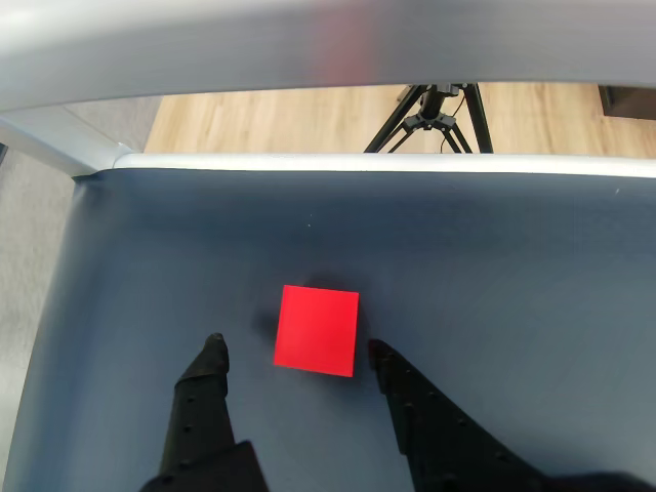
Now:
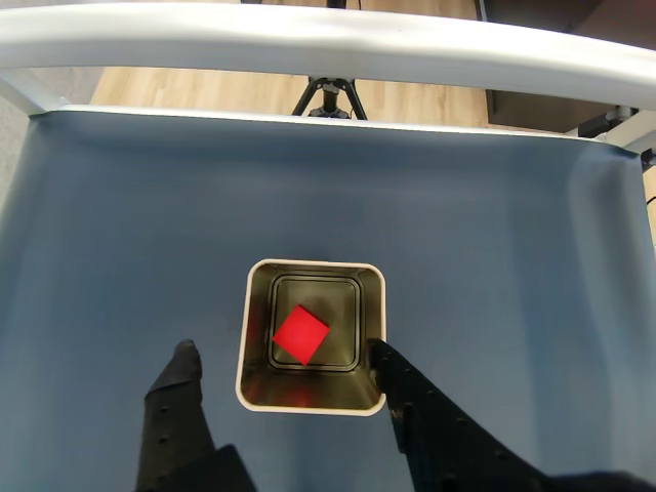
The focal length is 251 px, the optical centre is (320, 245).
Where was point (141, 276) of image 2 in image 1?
[307, 451]
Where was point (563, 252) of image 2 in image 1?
out of view
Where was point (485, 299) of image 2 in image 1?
out of view
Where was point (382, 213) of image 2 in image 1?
out of view
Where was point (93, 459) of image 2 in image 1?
out of view
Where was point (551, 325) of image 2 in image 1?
out of view
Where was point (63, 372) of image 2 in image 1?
out of view
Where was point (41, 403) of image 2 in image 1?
out of view
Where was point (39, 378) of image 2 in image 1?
out of view
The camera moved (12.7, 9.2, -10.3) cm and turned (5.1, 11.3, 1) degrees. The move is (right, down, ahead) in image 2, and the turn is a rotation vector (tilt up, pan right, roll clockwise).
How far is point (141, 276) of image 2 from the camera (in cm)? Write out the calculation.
In image 1: (307, 451)
Lens distortion: small
Corrected for the turn = (307, 451) rotated by (-5.1, -11.3, -1) degrees = (257, 499)
Shift in y = 499 - 276 = 223 px
Pixels from centre = 499 - 245 = 254 px
Depth = (focal length * move down - pixels from centre * move ahead) / shift = (251 * 9.2 - 254 * (-10.3)) / 223 = (2309.2 - (-2616.2)) / 223 = 4925.4 / 223 = 22.1 cm
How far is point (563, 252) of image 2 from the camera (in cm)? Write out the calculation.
In image 1: out of view, so can't triangulate
Depth by eye ~ 25.0 cm
